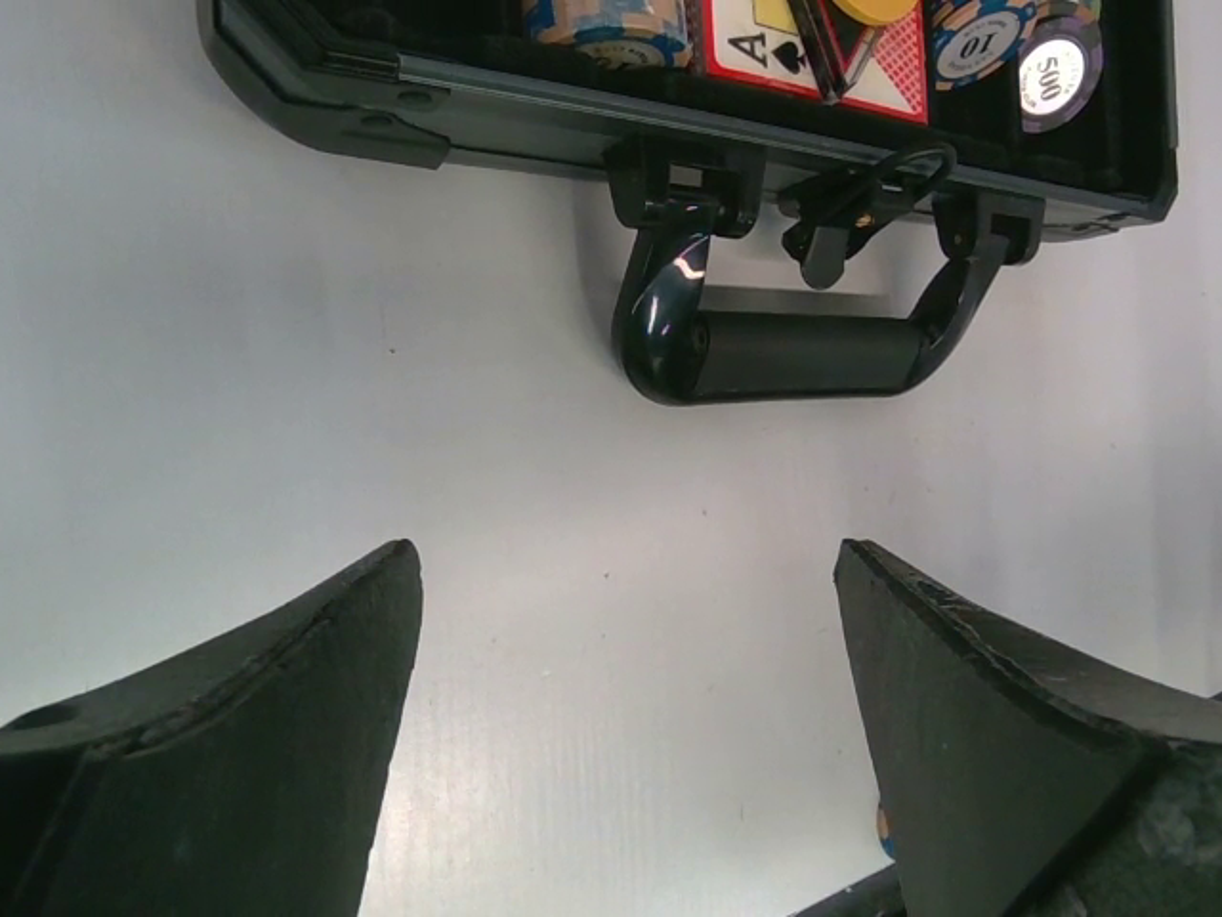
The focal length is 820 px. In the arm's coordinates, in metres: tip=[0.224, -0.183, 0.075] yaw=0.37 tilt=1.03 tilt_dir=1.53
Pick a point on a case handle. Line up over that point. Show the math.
Case handle: at (808, 354)
Spot straight below the gripper: (479, 539)
Error right in the picture: about 0.093 m
Error up in the picture: about 0.052 m
Picture right, in the arm's axes = (cos(yaw), sin(yaw)) = (cos(0.37), sin(0.37)) = (0.932, 0.362)
Picture up, in the arm's axes = (-sin(yaw), cos(yaw)) = (-0.362, 0.932)
Move = error right * picture right + error up * picture up = 0.093 * (0.932, 0.362) + 0.052 * (-0.362, 0.932) = (0.068, 0.082) m
Target = tip + move = (0.224, -0.183) + (0.068, 0.082) = (0.292, -0.101) m
Length of the move = sqrt(0.068^2 + 0.082^2) = 0.107 m
Lined up to begin with (within 0.02 m)? 0.107 >= 0.02, so no
